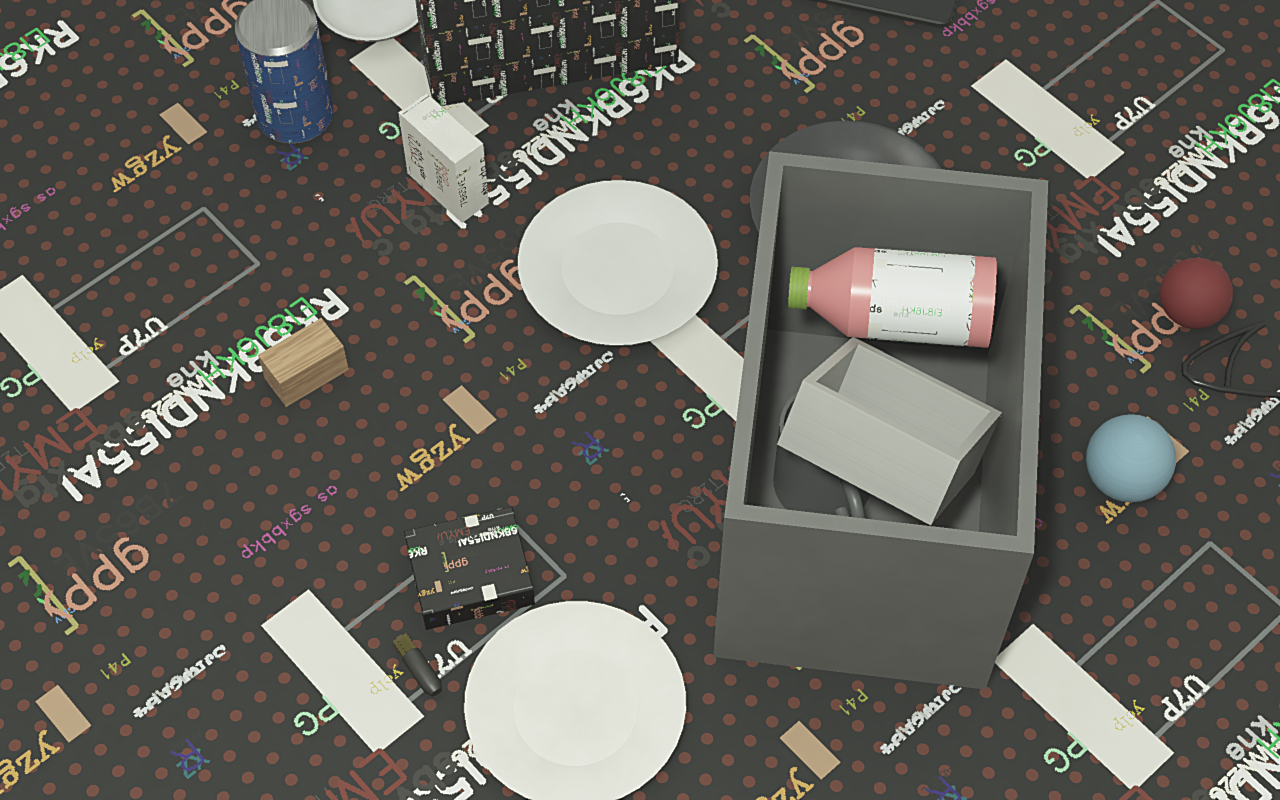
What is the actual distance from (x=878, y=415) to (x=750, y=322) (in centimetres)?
10.9

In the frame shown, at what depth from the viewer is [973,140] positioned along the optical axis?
1.82 m

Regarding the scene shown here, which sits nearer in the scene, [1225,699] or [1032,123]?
[1225,699]

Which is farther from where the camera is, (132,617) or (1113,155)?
(1113,155)

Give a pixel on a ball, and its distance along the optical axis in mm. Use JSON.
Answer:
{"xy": [1131, 458], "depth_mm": 1586}

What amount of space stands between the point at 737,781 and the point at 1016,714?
21.0 centimetres

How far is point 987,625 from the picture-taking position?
1.47 m

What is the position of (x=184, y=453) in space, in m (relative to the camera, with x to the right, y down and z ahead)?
(-0.354, 0.042, 1.657)

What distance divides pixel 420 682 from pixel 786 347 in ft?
1.32

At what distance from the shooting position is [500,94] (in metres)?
1.84

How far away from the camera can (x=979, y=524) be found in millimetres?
1621

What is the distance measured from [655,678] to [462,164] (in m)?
0.45

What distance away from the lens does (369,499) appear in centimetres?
163.7

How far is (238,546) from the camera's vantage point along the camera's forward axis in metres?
1.62

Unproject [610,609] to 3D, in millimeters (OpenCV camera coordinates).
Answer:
(-22, 155, 1573)

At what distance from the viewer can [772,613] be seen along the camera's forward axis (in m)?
1.49

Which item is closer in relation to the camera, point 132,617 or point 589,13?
point 132,617

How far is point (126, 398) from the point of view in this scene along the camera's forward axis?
5.519 ft
